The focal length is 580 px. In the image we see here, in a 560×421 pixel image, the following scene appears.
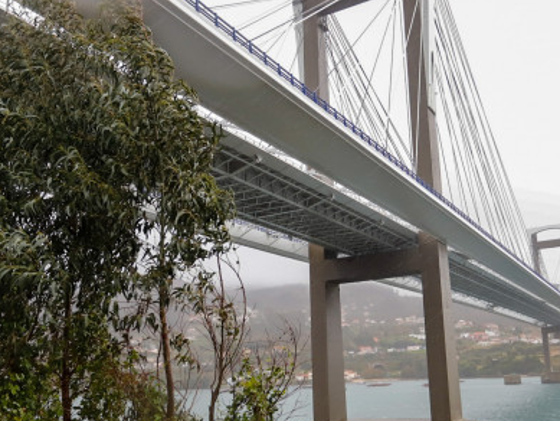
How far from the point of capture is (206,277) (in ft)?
16.5

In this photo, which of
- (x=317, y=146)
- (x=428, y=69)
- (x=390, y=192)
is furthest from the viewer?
(x=428, y=69)

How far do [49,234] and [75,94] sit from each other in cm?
112

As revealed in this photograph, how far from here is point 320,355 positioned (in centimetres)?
2300

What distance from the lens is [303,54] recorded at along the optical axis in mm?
23590

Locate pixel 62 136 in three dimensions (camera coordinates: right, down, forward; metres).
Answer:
(-1.64, -0.57, 4.79)

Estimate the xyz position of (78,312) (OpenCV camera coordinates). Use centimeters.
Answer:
(-156, 80, 490)

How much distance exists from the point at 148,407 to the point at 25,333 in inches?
111

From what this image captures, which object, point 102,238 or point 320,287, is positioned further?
point 320,287

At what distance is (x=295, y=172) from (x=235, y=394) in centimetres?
1051

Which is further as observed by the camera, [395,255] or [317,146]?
[395,255]

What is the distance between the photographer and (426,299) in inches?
844

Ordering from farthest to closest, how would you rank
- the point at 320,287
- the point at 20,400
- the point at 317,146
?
the point at 320,287 → the point at 317,146 → the point at 20,400

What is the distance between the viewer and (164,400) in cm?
724

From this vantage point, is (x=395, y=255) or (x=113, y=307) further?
(x=395, y=255)

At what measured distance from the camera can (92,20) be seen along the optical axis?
5328mm

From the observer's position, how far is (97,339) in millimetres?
5098

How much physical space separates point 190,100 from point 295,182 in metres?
10.8

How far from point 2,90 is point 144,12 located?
4109mm

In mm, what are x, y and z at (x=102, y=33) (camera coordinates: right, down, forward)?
(-1464, -1496, 5211)

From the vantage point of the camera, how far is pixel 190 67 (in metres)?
10.6

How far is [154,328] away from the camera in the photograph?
16.4ft

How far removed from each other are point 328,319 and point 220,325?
1917 cm
